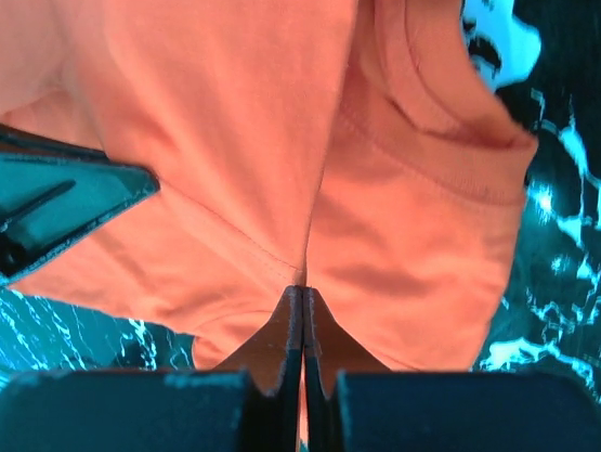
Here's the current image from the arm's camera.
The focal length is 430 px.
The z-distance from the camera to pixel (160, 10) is 7.3in.
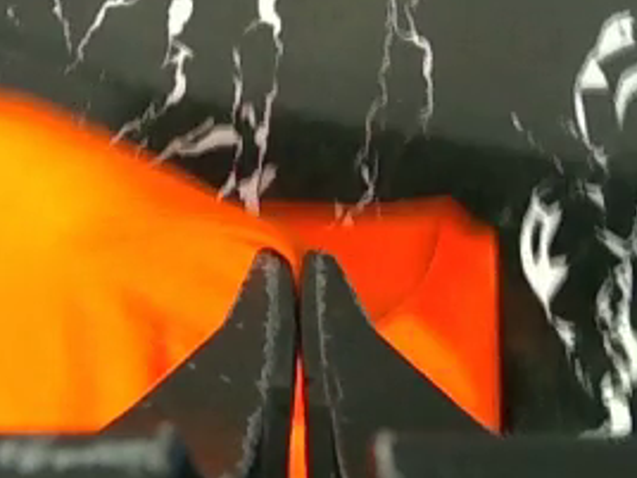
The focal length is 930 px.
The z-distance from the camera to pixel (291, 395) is 3.6in.
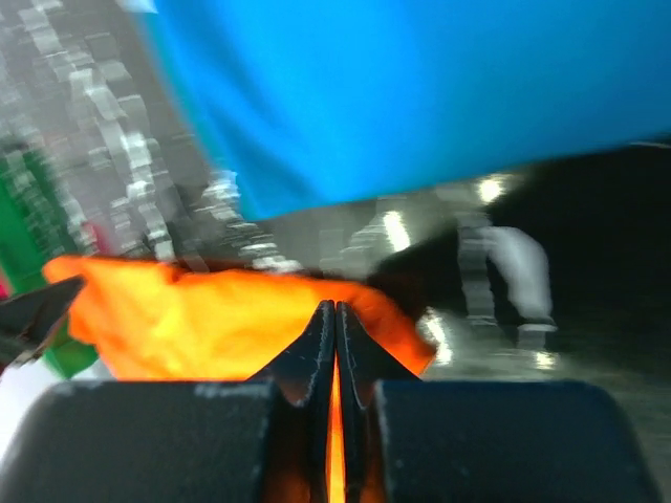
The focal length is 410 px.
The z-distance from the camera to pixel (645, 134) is 2.7in.
